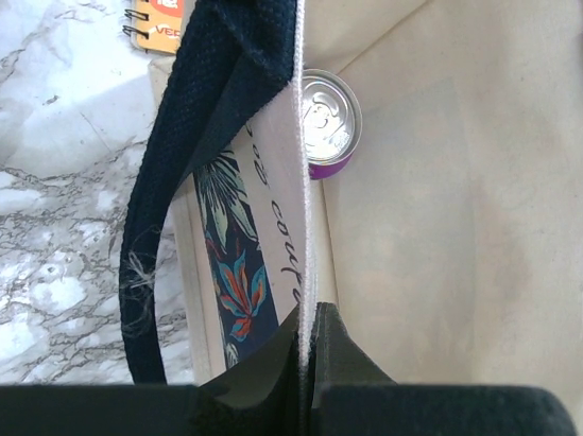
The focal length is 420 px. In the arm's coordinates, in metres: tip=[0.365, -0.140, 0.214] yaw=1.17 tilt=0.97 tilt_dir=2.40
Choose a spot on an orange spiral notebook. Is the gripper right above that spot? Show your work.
Orange spiral notebook: pixel (154, 29)
Spot straight below the gripper: (213, 288)
Error right in the picture ≈ -0.044 m
Error up in the picture ≈ 0.184 m
Picture right, in the arm's axes = (cos(yaw), sin(yaw)) = (cos(1.17), sin(1.17)) = (0.390, 0.921)
Picture up, in the arm's axes = (-sin(yaw), cos(yaw)) = (-0.921, 0.390)
Move = error right × picture right + error up × picture up = -0.044 × (0.390, 0.921) + 0.184 × (-0.921, 0.390) = (-0.187, 0.031) m
Goal = tip + move = (0.365, -0.140) + (-0.187, 0.031) = (0.178, -0.109) m
Distance to move = √((-0.187)² + 0.031²) = 0.190 m
Lined up (within 0.02 m)? 0.190 ≥ 0.02, so no
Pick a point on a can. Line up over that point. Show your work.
Can: pixel (331, 111)
Spot straight below the gripper: (213, 288)
Error right in the picture ≈ 0.045 m
Error up in the picture ≈ 0.105 m
Picture right, in the arm's axes = (cos(yaw), sin(yaw)) = (cos(1.17), sin(1.17)) = (0.390, 0.921)
Picture up, in the arm's axes = (-sin(yaw), cos(yaw)) = (-0.921, 0.390)
Move = error right × picture right + error up × picture up = 0.045 × (0.390, 0.921) + 0.105 × (-0.921, 0.390) = (-0.079, 0.082) m
Goal = tip + move = (0.365, -0.140) + (-0.079, 0.082) = (0.286, -0.058) m
Distance to move = √((-0.079)² + 0.082²) = 0.114 m
Lined up to begin with (within 0.02 m)? 0.114 ≥ 0.02, so no
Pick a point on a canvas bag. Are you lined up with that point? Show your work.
Canvas bag: pixel (473, 243)
Spot straight below the gripper: (213, 288)
Error right in the picture ≈ 0.128 m
Error up in the picture ≈ 0.029 m
Picture right, in the arm's axes = (cos(yaw), sin(yaw)) = (cos(1.17), sin(1.17)) = (0.390, 0.921)
Picture up, in the arm's axes = (-sin(yaw), cos(yaw)) = (-0.921, 0.390)
Move = error right × picture right + error up × picture up = 0.128 × (0.390, 0.921) + 0.029 × (-0.921, 0.390) = (0.023, 0.129) m
Goal = tip + move = (0.365, -0.140) + (0.023, 0.129) = (0.388, -0.011) m
Distance to move = √(0.023² + 0.129²) = 0.131 m
Lined up (within 0.02 m)? 0.131 ≥ 0.02, so no
